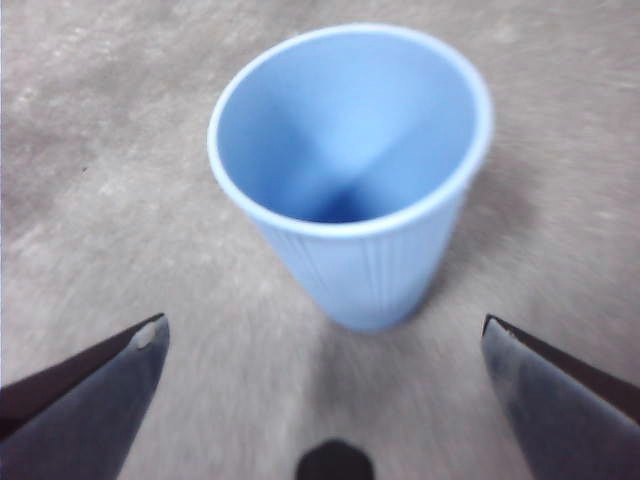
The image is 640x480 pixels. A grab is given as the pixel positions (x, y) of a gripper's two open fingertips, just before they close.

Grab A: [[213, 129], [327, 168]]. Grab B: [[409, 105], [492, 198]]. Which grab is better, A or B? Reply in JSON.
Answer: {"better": "A", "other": "finger_hits_object"}

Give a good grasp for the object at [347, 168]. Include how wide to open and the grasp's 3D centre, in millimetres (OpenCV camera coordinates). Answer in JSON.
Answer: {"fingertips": [[225, 219], [496, 177]], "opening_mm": 90, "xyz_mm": [10, -13, 149]}

